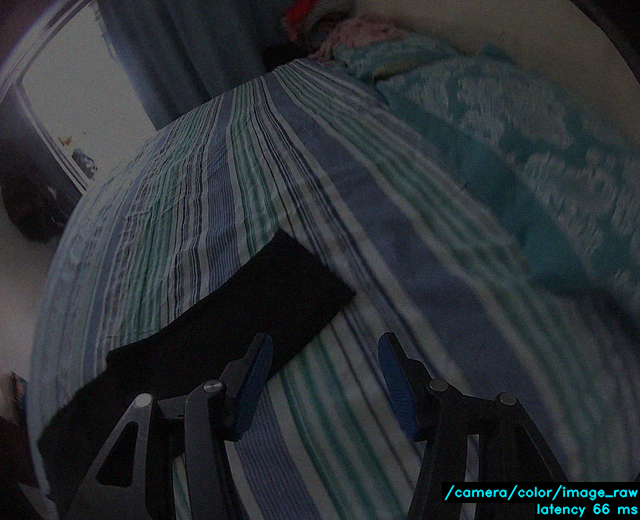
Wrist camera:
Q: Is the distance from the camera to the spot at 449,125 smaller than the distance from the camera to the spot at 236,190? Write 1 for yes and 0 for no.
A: 1
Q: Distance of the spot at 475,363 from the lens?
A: The depth is 16.1 cm.
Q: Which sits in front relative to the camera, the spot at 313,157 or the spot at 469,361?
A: The spot at 469,361, it seems.
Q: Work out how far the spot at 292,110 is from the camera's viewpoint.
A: The camera is 49.6 cm from the spot at 292,110.
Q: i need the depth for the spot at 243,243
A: 30.7 cm or so.
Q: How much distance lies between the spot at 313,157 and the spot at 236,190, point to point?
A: roughly 13.9 cm
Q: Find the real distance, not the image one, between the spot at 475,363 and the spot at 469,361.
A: Around 0.6 cm, point to point.
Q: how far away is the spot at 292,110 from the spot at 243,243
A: Roughly 40.5 cm.
